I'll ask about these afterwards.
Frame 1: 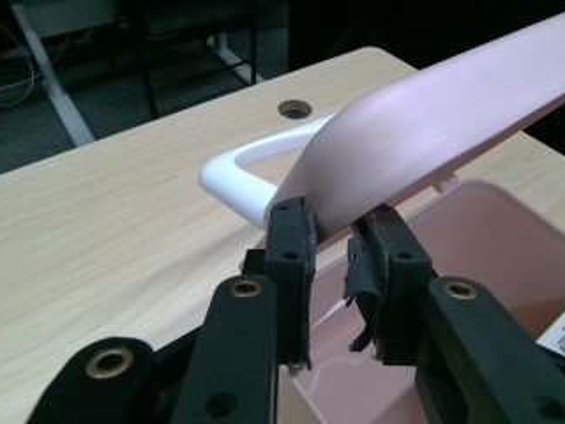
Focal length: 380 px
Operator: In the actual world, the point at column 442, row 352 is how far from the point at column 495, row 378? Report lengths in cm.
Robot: 1.3 centimetres
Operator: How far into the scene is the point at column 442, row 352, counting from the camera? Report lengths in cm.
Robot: 6.2 centimetres
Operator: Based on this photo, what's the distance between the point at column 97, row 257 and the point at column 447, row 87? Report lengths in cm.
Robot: 37.8 centimetres
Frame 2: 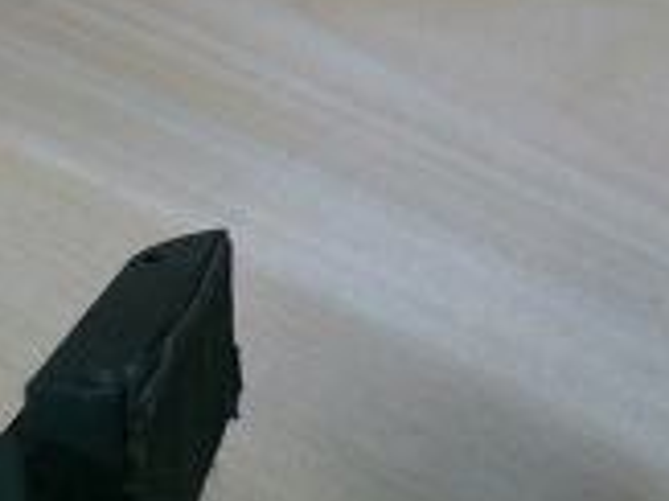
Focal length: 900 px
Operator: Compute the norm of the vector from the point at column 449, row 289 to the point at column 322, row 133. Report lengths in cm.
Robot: 3.9 centimetres
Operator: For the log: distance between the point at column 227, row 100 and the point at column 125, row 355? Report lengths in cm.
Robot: 10.0 centimetres
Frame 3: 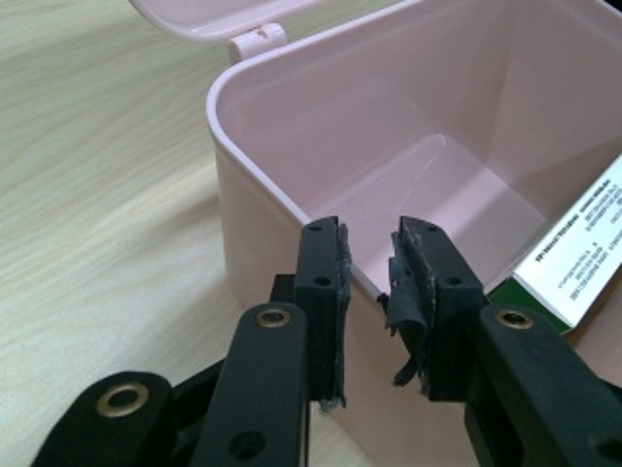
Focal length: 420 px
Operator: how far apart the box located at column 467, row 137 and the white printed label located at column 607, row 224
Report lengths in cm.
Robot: 15.1 centimetres
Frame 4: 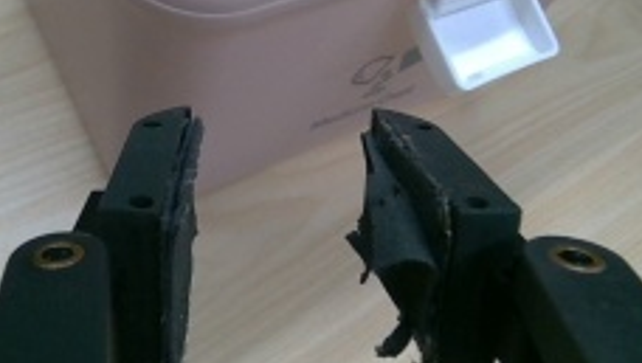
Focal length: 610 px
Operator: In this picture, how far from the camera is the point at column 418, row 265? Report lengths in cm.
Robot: 8.3 centimetres
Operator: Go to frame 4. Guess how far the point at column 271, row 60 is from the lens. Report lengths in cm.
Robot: 17.8 centimetres
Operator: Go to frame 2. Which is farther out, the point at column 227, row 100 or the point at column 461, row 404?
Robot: the point at column 227, row 100
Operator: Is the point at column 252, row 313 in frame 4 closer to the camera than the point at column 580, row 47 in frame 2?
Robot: no
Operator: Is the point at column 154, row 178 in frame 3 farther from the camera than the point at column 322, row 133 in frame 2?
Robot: yes
